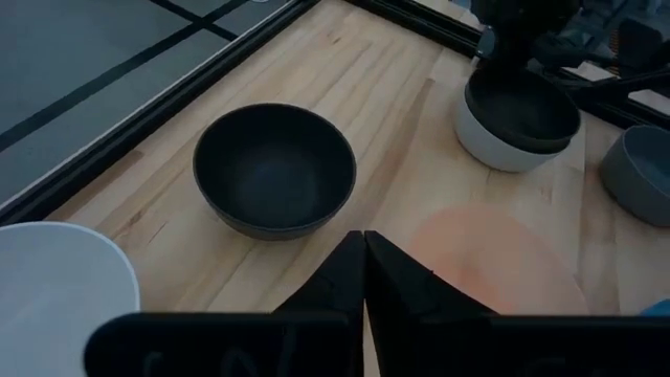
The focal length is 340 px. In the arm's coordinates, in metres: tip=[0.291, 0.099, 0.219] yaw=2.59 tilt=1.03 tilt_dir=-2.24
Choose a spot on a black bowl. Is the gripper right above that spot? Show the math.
Black bowl: pixel (275, 161)
Going straight down, the gripper lands: below the image
Error right in the image: about -0.044 m
Error up in the image: about 0.208 m
Image right, in the arm's axes = (cos(yaw), sin(yaw)) = (cos(2.59), sin(2.59)) = (-0.852, 0.524)
Image up, in the arm's axes = (-sin(yaw), cos(yaw)) = (-0.524, -0.852)
Move = error right * image right + error up * image up = -0.044 * (-0.852, 0.524) + 0.208 * (-0.524, -0.852) = (-0.072, -0.200) m
Goal = tip + move = (0.291, 0.099) + (-0.072, -0.200) = (0.219, -0.101) m
Distance to move = sqrt((-0.072)^2 + (-0.200)^2) = 0.213 m
Lined up (within 0.02 m)? 0.213 >= 0.02, so no
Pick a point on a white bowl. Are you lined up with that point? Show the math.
White bowl: pixel (508, 158)
Going straight down, the gripper lands: below the image
Error right in the image: about 0.255 m
Error up in the image: about 0.260 m
Image right, in the arm's axes = (cos(yaw), sin(yaw)) = (cos(2.59), sin(2.59)) = (-0.852, 0.524)
Image up, in the arm's axes = (-sin(yaw), cos(yaw)) = (-0.524, -0.852)
Move = error right * image right + error up * image up = 0.255 * (-0.852, 0.524) + 0.260 * (-0.524, -0.852) = (-0.354, -0.088) m
Goal = tip + move = (0.291, 0.099) + (-0.354, -0.088) = (-0.063, 0.011) m
Distance to move = sqrt((-0.354)^2 + (-0.088)^2) = 0.365 m
Lined up (within 0.02 m)? 0.365 >= 0.02, so no
